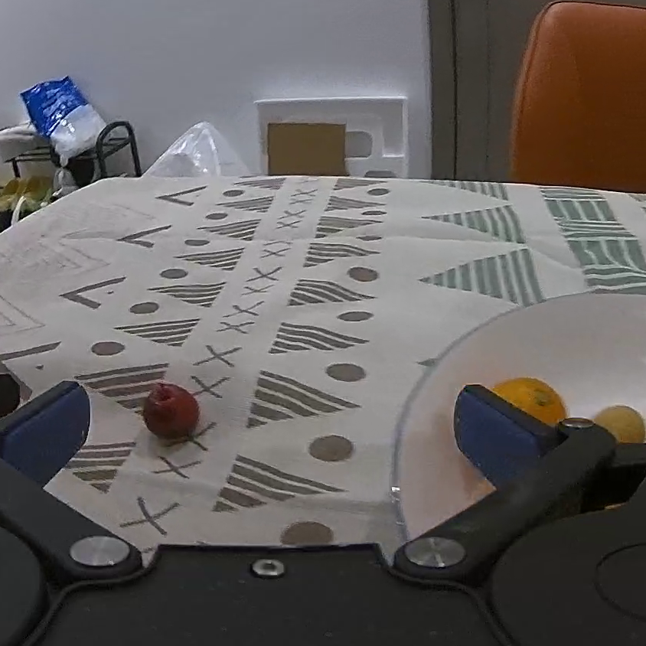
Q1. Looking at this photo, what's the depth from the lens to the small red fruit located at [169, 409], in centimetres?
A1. 24.6 centimetres or so.

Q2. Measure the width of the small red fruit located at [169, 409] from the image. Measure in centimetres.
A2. That'd be about 2.6 centimetres.

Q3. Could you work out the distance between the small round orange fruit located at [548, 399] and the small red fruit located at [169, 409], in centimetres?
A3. I get 15.9 centimetres.

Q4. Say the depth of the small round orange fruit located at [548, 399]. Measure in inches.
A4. Estimated at 7.5 inches.

